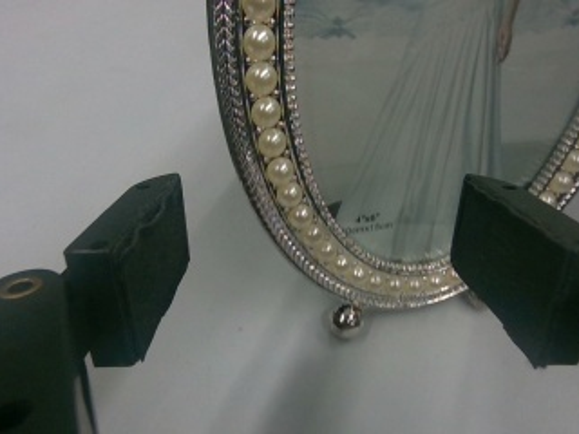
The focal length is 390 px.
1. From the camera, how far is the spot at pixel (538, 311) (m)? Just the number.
0.078
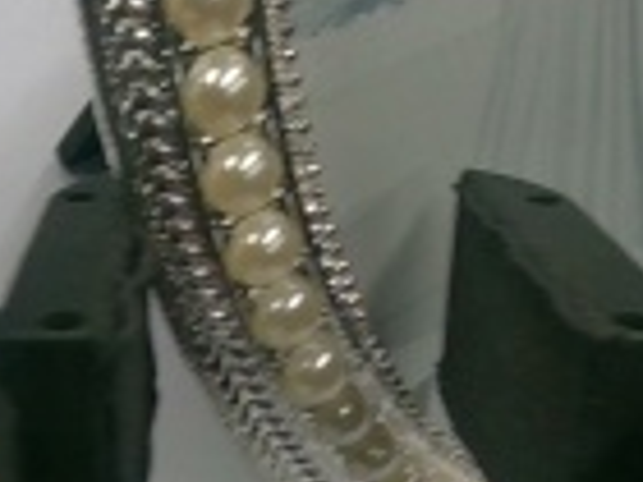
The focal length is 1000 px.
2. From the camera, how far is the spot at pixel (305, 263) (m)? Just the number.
0.094
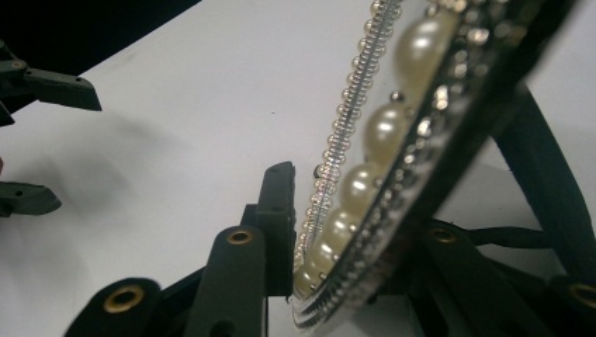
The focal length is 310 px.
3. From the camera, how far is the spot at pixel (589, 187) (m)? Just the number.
0.141
